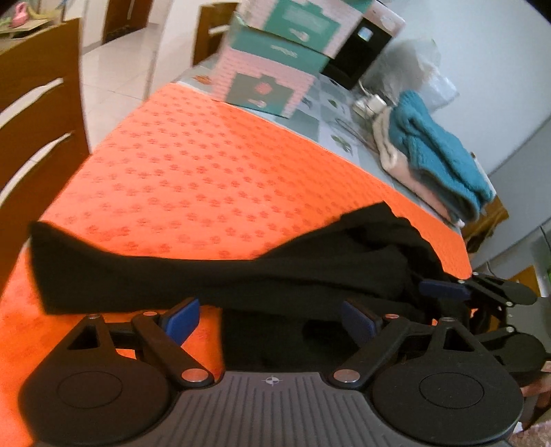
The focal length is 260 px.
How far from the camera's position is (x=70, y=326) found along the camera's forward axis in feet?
0.499

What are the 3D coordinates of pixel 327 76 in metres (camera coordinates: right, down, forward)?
(0.188, -0.528, 0.806)

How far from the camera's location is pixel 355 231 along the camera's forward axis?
339 mm

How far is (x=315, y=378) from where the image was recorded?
5.8cm

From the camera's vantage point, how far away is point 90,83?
1378mm

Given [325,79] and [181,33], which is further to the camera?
[181,33]

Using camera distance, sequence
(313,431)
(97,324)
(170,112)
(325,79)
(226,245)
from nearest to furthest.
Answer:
(313,431) < (97,324) < (226,245) < (170,112) < (325,79)

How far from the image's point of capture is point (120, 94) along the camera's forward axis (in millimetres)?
1431

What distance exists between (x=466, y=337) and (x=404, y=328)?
0.085 feet

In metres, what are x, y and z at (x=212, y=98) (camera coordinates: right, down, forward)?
(-0.110, -0.222, 0.407)

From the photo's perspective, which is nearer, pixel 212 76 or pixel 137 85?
pixel 212 76

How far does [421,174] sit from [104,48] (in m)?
2.922

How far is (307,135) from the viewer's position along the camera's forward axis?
18.88 inches

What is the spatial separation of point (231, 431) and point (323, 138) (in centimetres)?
52.4

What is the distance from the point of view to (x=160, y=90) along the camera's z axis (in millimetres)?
375

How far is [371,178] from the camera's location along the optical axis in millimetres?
498

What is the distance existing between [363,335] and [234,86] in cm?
42.4

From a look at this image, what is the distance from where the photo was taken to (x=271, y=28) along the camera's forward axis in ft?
1.019

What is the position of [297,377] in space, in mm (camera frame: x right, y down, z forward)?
(6, 40, 59)

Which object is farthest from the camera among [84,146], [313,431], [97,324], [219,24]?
[219,24]

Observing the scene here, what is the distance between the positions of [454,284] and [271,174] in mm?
276

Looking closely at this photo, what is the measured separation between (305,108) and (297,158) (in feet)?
0.692

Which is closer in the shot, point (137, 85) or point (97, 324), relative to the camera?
point (97, 324)
